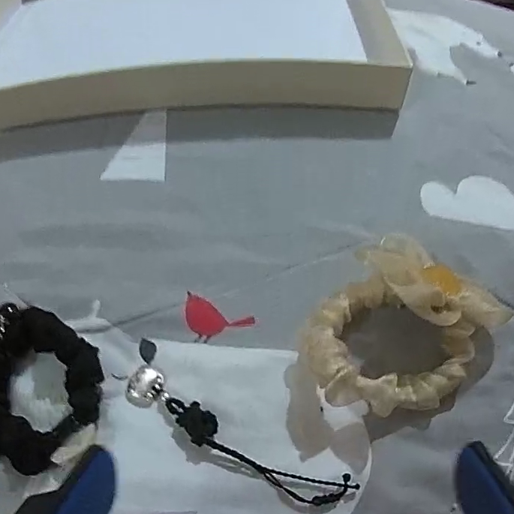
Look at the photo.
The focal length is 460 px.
- For someone behind the camera facing the same way, is the black scrunchie at pixel (20, 333) on their right-hand side?
= no
- If the camera were level and pointing due north, would the cream scrunchie at pixel (404, 279) be toward the east or west?
= east
- Should a gripper that must stay clear of the black scrunchie at pixel (20, 333) avoid moving right from the cream scrunchie at pixel (404, 279), as seen by the camera?
= no
